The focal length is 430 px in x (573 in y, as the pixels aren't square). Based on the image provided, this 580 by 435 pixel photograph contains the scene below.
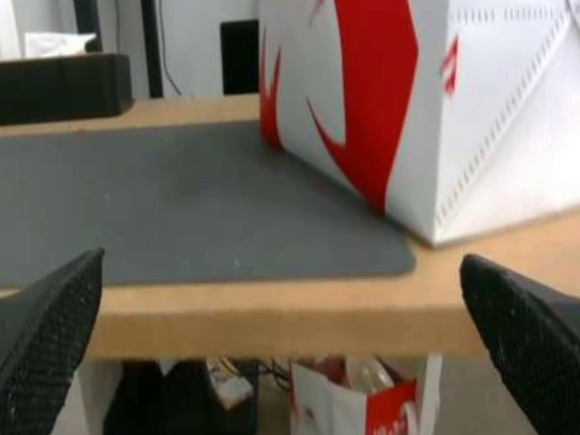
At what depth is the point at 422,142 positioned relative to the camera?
25.3 centimetres

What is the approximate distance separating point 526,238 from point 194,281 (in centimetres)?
20.0

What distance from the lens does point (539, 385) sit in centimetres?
9.4

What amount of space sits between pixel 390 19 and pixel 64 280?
0.218 metres

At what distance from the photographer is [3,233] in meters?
0.293

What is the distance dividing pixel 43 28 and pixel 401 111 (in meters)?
0.918

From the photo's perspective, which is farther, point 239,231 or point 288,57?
point 288,57

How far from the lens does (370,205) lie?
319 millimetres

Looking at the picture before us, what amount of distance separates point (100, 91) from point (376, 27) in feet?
1.852

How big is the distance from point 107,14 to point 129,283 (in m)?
1.108

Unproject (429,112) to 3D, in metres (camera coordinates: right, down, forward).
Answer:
(0.075, -0.043, 0.247)

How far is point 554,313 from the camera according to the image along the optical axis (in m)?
0.092

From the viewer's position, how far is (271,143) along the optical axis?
47.9 centimetres

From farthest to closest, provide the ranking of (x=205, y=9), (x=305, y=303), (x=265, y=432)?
(x=205, y=9) → (x=265, y=432) → (x=305, y=303)

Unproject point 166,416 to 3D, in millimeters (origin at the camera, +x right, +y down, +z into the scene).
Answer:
(-351, 425, 1160)

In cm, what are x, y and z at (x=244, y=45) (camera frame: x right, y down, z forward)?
(-30.4, -83.3, 279.5)

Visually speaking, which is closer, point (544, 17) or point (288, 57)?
point (544, 17)

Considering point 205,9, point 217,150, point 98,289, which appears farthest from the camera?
point 205,9

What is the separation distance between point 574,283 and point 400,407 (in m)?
0.775

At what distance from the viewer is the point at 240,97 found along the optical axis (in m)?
0.831

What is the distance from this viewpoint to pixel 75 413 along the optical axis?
1.030 meters

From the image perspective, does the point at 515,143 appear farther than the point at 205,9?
No

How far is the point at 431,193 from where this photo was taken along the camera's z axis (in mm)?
255
